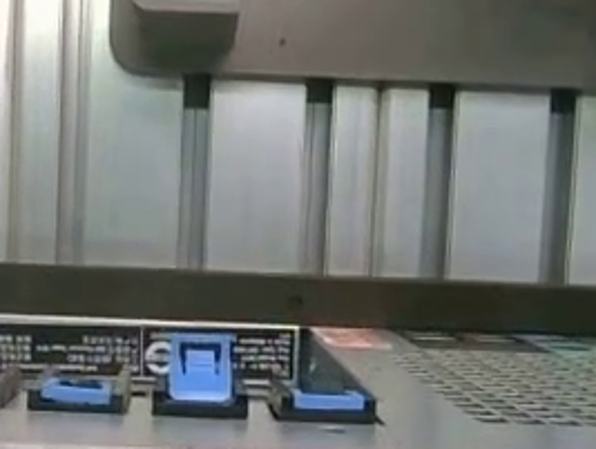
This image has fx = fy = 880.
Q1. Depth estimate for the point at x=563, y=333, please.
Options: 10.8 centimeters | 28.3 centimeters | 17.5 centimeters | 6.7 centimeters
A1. 28.3 centimeters

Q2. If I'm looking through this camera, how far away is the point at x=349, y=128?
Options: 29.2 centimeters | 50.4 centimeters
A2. 29.2 centimeters

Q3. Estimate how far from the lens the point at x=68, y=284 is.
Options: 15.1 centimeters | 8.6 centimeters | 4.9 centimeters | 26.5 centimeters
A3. 26.5 centimeters

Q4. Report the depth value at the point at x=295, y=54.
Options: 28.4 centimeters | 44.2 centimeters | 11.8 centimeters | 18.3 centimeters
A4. 28.4 centimeters

